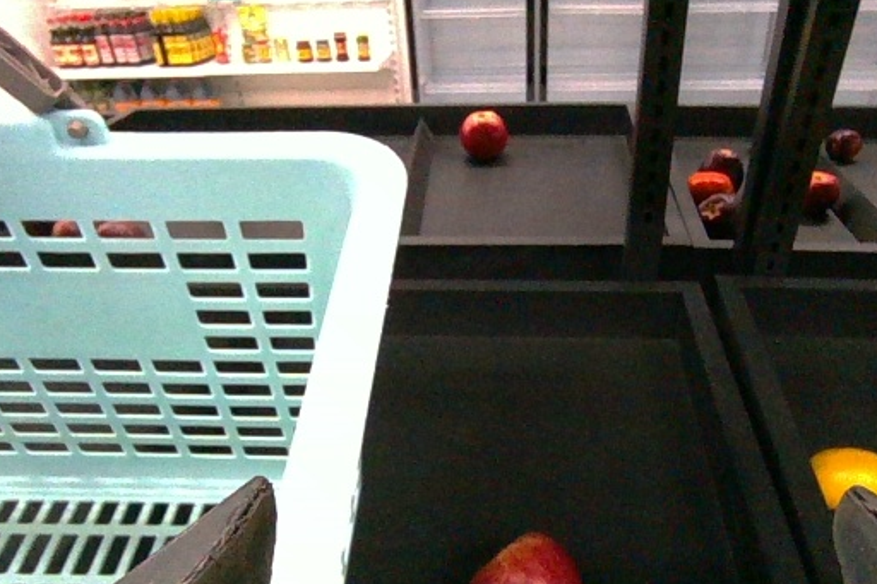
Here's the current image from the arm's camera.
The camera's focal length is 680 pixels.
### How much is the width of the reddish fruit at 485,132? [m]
Something like 0.10 meters.

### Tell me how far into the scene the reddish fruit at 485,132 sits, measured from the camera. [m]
1.39 meters from the camera.

